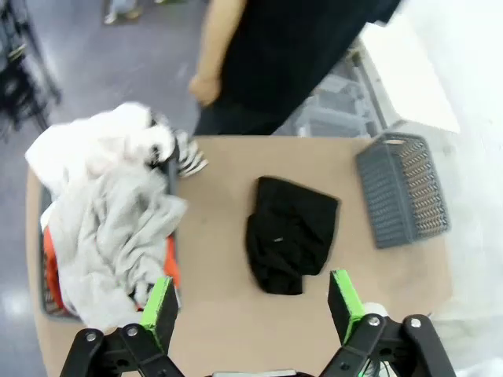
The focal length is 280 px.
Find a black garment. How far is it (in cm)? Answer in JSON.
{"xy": [291, 227], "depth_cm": 58.7}
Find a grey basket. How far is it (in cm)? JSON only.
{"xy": [402, 157], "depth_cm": 82.7}
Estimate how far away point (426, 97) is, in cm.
110.1
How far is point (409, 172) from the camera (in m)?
0.81
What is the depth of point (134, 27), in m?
1.70
